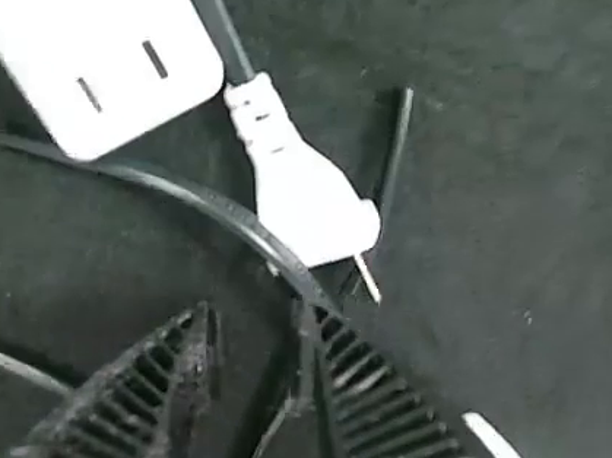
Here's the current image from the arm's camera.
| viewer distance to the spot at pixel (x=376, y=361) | 4.4 inches |
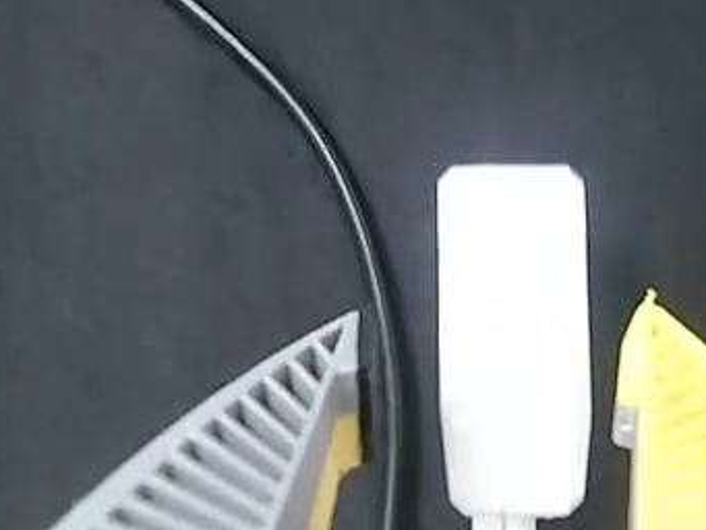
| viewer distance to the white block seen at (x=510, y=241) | 4.7 inches |
